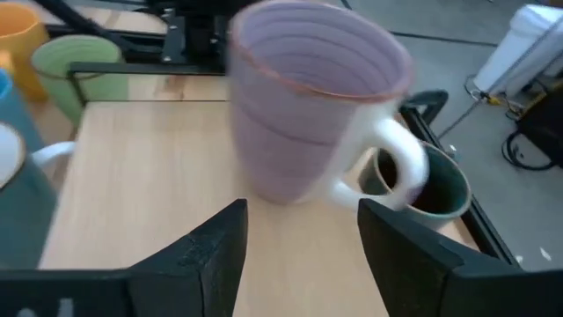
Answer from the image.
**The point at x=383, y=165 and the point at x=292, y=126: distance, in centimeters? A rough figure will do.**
around 23 centimeters

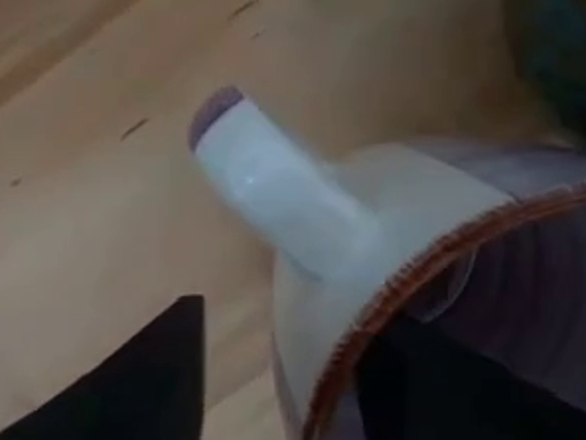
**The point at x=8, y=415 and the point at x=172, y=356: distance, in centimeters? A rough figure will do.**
around 14 centimeters

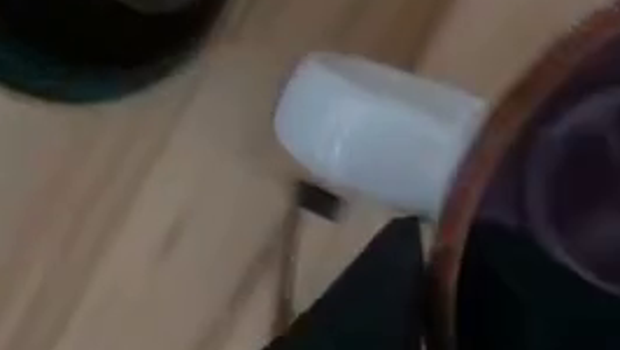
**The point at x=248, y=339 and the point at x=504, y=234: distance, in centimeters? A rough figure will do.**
around 27 centimeters

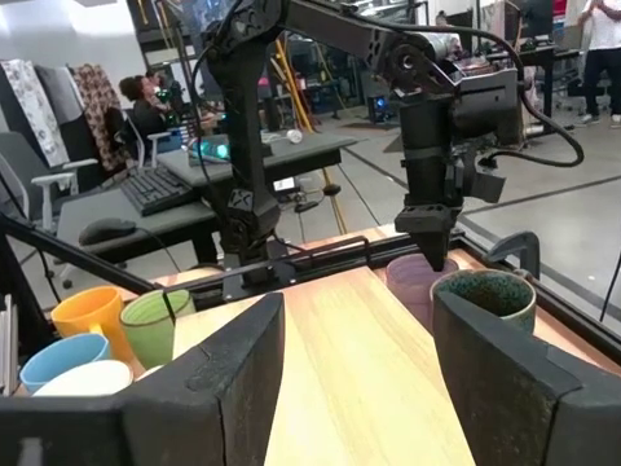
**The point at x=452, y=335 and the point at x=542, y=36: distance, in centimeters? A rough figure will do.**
around 508 centimeters

